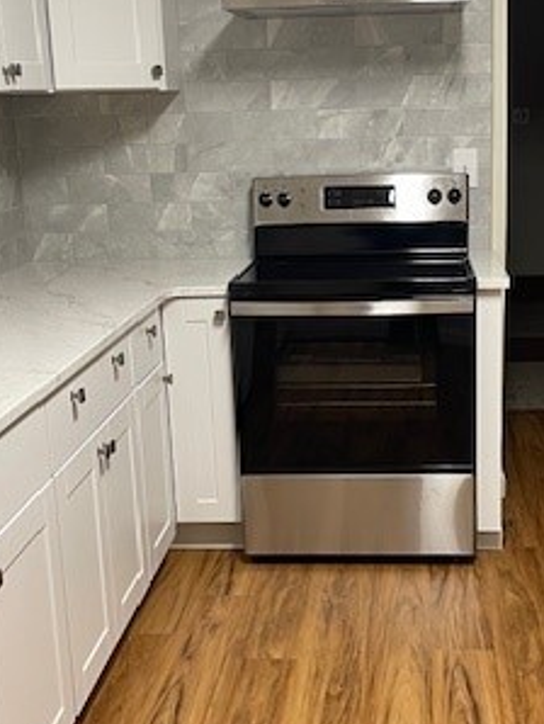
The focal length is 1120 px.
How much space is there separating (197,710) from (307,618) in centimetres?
55

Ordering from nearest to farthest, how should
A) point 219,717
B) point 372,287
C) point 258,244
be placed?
point 219,717, point 372,287, point 258,244

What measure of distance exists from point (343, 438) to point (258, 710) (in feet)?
3.20

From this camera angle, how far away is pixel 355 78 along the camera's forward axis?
3.77 meters

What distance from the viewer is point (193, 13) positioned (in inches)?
149

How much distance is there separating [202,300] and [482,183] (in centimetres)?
107

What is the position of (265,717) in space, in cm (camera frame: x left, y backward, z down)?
(1, -265, 85)

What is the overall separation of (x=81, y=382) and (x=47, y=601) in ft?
1.68

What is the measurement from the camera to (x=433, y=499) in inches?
133

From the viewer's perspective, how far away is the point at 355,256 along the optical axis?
3.72 meters

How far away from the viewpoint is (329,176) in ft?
12.2

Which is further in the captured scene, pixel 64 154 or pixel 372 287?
pixel 64 154

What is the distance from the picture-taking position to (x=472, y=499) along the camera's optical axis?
11.0 feet

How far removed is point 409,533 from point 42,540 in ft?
4.72

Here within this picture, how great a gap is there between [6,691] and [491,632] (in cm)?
144

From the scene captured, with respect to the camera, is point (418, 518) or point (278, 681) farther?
point (418, 518)

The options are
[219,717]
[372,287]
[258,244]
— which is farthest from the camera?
[258,244]

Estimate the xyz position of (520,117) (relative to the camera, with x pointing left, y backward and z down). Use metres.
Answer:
(-1.60, -7.20, -1.56)

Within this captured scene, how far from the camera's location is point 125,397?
295 centimetres

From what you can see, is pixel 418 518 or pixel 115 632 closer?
pixel 115 632

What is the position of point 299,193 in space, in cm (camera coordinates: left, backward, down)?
(-9, -374, -55)

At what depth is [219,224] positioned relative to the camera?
3921mm

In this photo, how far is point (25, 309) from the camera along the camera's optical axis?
306 centimetres
